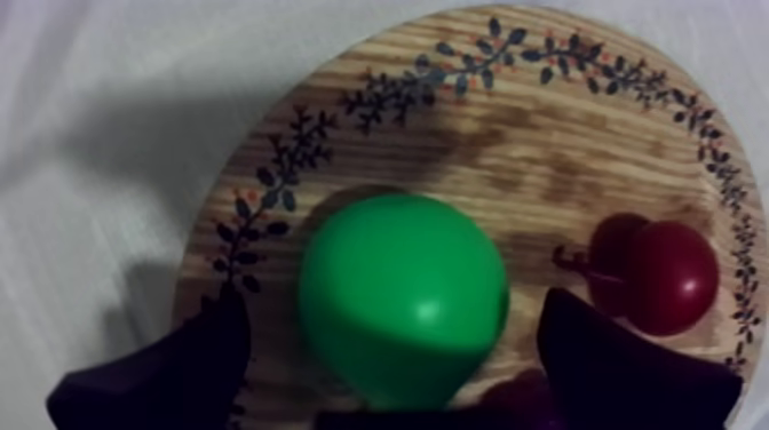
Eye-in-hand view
Tell me how wide the pear is. I need it in inches.
The real-world width of the pear is close to 2.5 in.
Between the red fruit and the pear, which is further from where the shot was taken?
Comparing the red fruit and the pear, the more distant object is the red fruit.
